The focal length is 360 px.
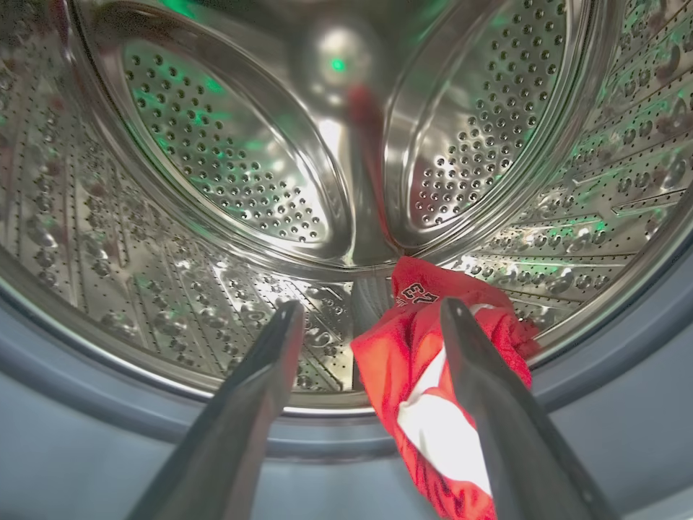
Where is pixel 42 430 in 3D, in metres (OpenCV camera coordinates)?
(-0.129, 0.072, 0.151)

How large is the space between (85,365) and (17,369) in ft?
0.099

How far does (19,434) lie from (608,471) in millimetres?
234

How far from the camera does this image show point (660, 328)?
125 millimetres

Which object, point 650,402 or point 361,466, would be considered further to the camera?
point 361,466

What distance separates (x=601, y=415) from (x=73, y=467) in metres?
0.223

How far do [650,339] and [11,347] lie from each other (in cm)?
26.9

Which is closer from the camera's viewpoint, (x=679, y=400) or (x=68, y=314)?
(x=679, y=400)

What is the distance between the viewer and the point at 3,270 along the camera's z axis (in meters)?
0.168

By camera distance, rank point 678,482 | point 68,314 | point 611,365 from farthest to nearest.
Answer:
point 68,314
point 611,365
point 678,482

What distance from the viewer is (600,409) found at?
138 mm

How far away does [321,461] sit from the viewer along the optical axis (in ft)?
0.631

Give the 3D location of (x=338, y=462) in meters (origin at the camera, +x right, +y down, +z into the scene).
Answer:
(-0.004, 0.111, 0.192)

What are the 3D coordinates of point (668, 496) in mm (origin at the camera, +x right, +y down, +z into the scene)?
(109, 80, 106)

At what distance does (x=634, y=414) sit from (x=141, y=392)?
232 mm

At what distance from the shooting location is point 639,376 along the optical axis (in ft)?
0.421

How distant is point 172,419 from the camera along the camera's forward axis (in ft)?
0.635

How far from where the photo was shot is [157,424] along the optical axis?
0.186 meters

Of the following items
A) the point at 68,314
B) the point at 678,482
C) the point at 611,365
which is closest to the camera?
the point at 678,482

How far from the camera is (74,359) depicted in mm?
181

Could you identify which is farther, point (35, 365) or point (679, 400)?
point (35, 365)

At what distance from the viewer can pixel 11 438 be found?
0.140m

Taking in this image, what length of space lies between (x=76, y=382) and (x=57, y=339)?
0.024 metres
